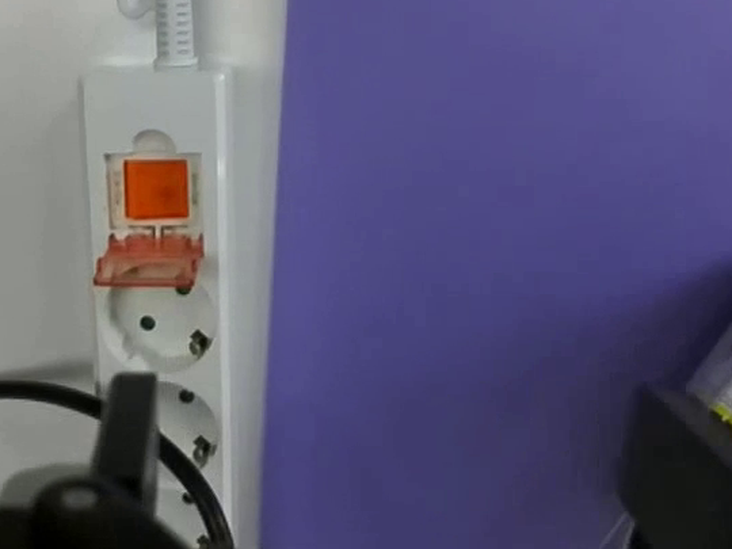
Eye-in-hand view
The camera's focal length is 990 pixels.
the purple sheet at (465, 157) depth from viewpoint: 0.368 m
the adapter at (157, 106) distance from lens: 0.321 m
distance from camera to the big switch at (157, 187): 0.324 m
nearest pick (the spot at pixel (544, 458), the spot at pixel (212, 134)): the spot at pixel (212, 134)
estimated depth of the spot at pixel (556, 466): 0.402 m
